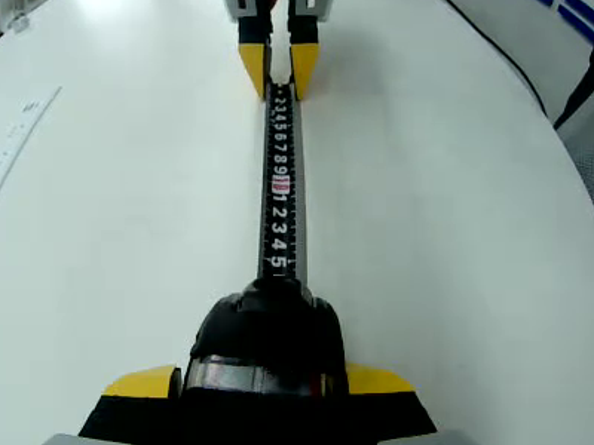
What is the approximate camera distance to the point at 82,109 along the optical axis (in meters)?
0.254

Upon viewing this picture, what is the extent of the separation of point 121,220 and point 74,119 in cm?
15.7

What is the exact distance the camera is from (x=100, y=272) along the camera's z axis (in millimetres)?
167

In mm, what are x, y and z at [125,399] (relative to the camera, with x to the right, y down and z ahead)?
(-49, 53, 72)

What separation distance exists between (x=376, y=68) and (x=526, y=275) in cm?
22.8

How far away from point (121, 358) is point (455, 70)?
0.394 metres

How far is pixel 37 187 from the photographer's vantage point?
20.2 cm

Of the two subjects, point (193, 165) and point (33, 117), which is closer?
point (193, 165)

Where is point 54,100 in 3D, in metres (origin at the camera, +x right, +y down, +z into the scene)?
(-0.284, -0.145, 0.270)

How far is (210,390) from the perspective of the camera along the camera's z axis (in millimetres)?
68

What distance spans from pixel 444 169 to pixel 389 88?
10.0 centimetres

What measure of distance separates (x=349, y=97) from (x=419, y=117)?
0.204 ft

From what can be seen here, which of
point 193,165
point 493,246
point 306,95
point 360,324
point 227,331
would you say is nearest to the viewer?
point 227,331

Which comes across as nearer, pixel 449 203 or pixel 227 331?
pixel 227 331

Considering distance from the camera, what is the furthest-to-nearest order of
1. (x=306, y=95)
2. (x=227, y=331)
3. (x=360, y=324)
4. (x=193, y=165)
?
1. (x=306, y=95)
2. (x=193, y=165)
3. (x=360, y=324)
4. (x=227, y=331)

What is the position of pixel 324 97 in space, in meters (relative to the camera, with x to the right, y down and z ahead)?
(0.024, -0.105, 0.250)

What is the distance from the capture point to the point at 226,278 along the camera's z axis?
169mm

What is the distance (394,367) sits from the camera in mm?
145

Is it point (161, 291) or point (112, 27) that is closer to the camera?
point (161, 291)

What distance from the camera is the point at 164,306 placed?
6.26 inches

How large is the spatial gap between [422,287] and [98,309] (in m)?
0.189

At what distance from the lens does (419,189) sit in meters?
0.202

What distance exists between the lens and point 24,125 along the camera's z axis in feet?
0.821
